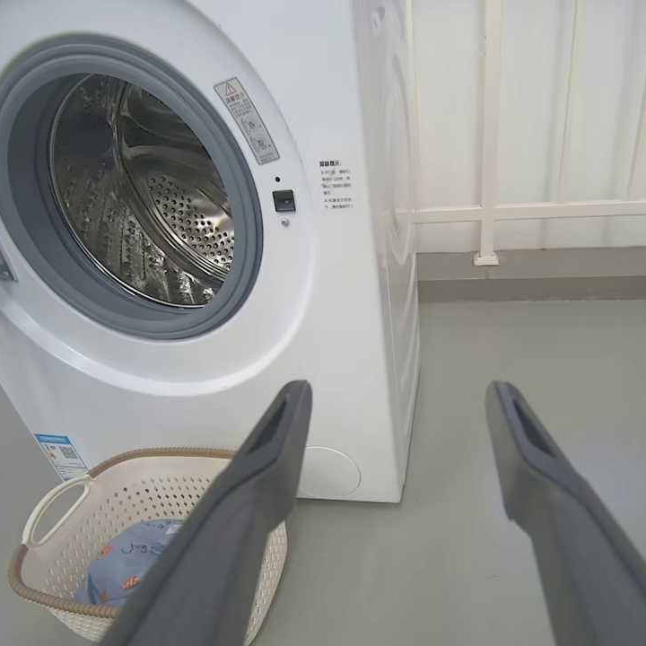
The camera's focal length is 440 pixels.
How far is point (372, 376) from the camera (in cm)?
52.6
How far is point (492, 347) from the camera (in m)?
1.017
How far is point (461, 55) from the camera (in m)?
1.081
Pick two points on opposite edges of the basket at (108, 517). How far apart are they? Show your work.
Real size: about 22.2 cm
Edges: (44, 605), (158, 449)
Size in pixels = sqrt((158 - 44)^2 + (605 - 449)^2) = 193 px
